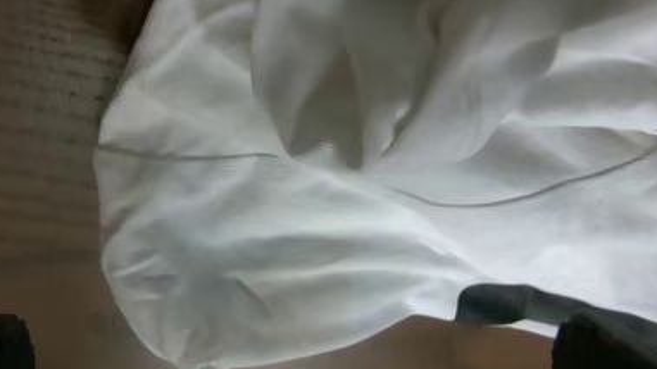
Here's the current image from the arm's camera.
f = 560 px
Lining the jaws up with the white cloth at x=485, y=80 requires a translation of 0.028 metres right and 0.045 metres up.
From where the picture was taken, the white cloth at x=485, y=80 is about 0.080 metres away.
